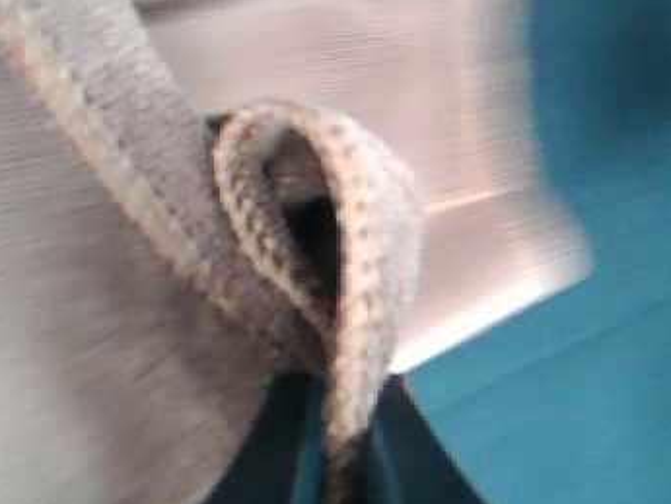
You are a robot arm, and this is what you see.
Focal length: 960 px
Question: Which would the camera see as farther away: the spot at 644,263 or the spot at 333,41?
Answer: spot at 644,263

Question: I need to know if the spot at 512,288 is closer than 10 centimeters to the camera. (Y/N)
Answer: N

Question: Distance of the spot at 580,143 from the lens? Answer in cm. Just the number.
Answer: 30.6

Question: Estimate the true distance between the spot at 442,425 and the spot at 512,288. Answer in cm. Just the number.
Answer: 4.7

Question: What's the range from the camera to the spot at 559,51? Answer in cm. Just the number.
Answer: 29.8

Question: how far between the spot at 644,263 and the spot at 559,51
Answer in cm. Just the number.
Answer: 8.0

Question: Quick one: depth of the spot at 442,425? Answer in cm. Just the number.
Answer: 28.7

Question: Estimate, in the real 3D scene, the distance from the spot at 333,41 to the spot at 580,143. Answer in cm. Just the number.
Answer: 9.8

